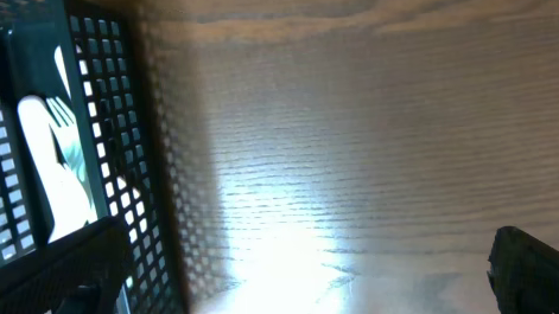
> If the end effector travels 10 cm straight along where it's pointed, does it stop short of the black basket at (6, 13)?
yep
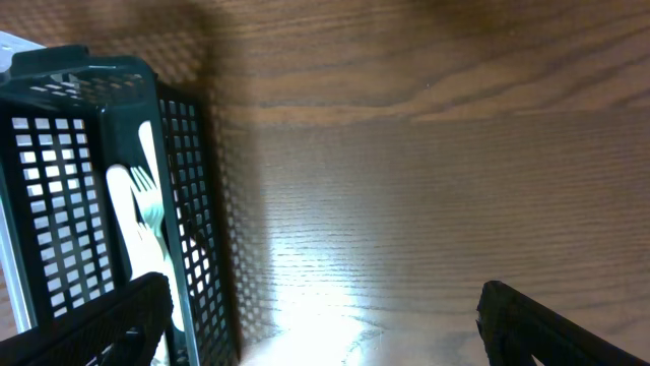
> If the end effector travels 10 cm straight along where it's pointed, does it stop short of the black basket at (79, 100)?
yep
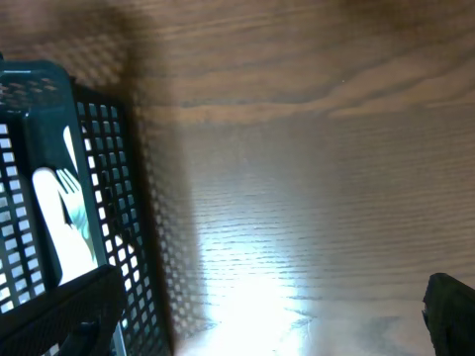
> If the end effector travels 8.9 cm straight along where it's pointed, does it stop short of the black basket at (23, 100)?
yep
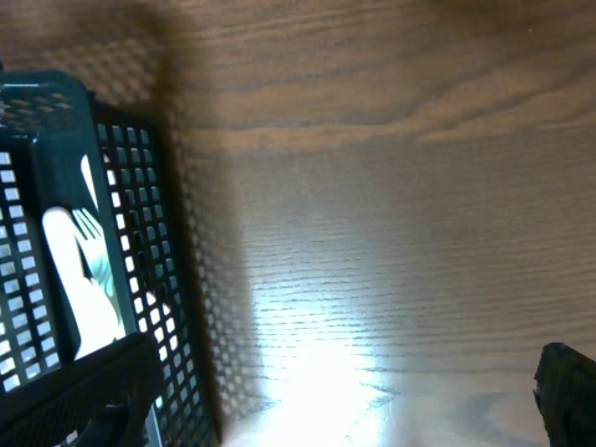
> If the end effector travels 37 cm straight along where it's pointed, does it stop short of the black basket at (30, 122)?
nope
